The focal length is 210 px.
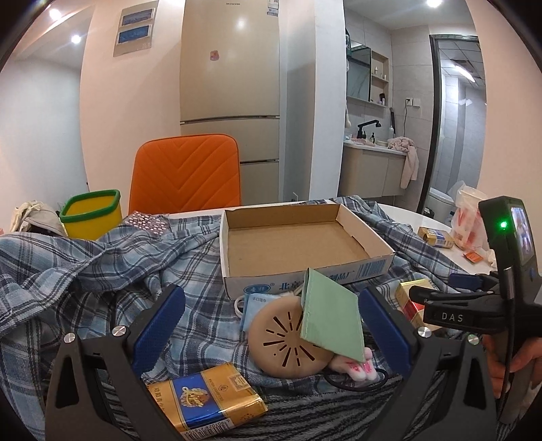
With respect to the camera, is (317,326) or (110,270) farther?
(110,270)

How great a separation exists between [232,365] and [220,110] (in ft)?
3.45

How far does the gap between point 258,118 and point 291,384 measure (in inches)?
43.15

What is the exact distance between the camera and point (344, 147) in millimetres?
1400

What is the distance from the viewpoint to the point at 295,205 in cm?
40.2

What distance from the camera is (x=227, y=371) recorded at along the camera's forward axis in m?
0.13

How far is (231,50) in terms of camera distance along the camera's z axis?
75.9 cm

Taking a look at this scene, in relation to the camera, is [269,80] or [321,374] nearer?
[321,374]

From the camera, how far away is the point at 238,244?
0.35m

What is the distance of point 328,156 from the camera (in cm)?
128.6

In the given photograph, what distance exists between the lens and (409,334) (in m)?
0.06

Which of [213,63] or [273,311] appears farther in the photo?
[213,63]

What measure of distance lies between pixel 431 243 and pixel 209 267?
0.44 meters

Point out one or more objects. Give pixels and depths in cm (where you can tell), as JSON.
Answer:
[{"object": "green card", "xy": [330, 319], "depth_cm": 16.3}, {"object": "orange chair", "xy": [186, 173], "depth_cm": 52.6}, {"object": "yellow tub", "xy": [93, 214], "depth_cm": 27.4}, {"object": "blue plaid shirt", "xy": [85, 268]}, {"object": "empty cardboard box", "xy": [295, 241], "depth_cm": 36.5}]

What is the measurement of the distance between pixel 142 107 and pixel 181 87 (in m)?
0.61

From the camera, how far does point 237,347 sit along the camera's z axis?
0.590 feet

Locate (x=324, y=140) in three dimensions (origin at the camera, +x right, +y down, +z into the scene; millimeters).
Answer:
(352, -550, 1225)

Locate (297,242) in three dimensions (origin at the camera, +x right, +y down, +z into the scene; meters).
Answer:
(0.049, 0.027, 0.363)
